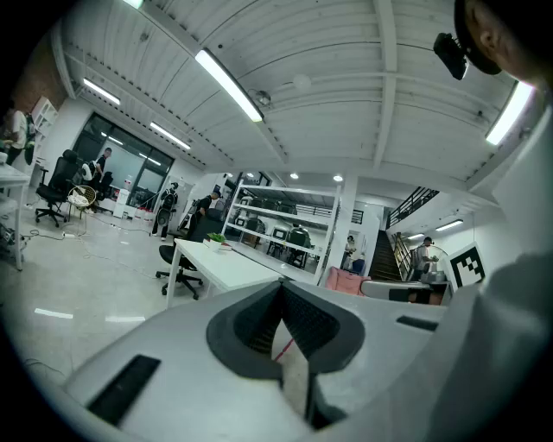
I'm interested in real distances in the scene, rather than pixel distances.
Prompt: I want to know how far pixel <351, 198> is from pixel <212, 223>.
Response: Looks like 217 centimeters.

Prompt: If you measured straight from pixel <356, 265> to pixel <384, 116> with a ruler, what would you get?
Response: Looks like 376 centimeters.

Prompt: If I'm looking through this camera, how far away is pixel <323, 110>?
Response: Pixel <323, 110> sits about 145 centimeters away.

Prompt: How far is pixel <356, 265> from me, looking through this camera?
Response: Pixel <356, 265> sits about 349 centimeters away.

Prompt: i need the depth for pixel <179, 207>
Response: That's 382 centimeters.

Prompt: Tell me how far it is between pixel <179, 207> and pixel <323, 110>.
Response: About 482 centimeters apart.

